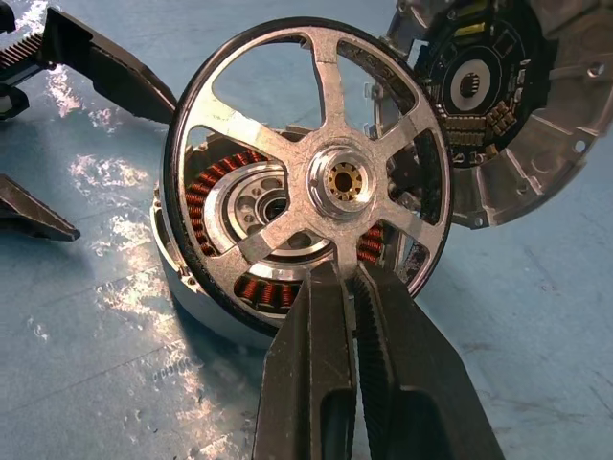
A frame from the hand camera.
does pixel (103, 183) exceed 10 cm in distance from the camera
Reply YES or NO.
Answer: YES
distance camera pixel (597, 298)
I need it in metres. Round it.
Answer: 0.19 m.
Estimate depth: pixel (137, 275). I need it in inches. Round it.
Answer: Around 6 in.
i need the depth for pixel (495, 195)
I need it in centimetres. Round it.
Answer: It's 12 cm away.
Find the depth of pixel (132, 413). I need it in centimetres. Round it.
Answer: 13 cm or so.
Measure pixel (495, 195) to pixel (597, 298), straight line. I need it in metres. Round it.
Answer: That's roughly 0.12 m.
